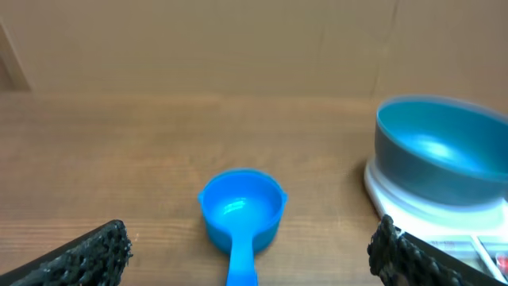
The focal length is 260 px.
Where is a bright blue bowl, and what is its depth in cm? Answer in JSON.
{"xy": [242, 198], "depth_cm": 31.8}
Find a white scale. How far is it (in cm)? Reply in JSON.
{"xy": [464, 229], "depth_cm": 27.6}
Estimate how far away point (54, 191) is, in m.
0.335
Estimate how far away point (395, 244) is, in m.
0.084
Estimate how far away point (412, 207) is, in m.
0.291
